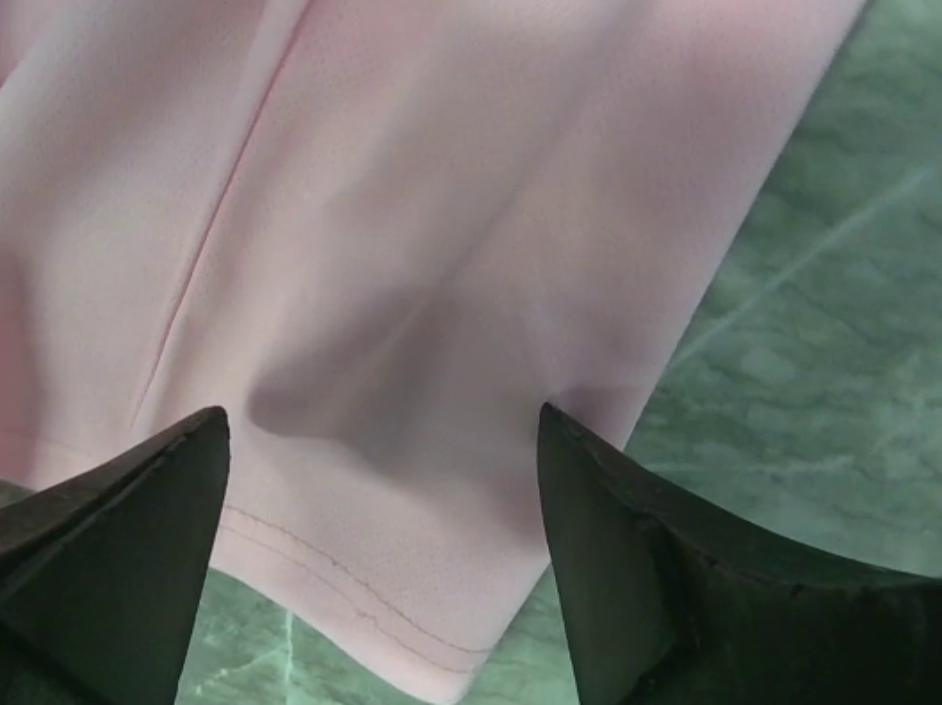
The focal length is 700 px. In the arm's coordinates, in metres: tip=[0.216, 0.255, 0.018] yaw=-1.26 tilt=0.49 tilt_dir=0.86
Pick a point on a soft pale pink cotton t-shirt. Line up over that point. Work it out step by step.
Soft pale pink cotton t-shirt: at (369, 184)
Spot straight below the gripper: (392, 406)
Offset right in the image: about -0.004 m
Offset up in the image: about 0.050 m
Image right, in the arm's axes = (cos(yaw), sin(yaw)) = (cos(-1.26), sin(-1.26)) = (0.306, -0.952)
Image up, in the arm's axes = (-sin(yaw), cos(yaw)) = (0.952, 0.306)
Move = offset right * image right + offset up * image up = -0.004 * (0.306, -0.952) + 0.050 * (0.952, 0.306) = (0.046, 0.019) m
Target = tip + move = (0.216, 0.255) + (0.046, 0.019) = (0.262, 0.274) m
Length of the move = sqrt(0.046^2 + 0.019^2) = 0.050 m
Lined up to begin with (within 0.02 m)? 0.050 >= 0.02, so no
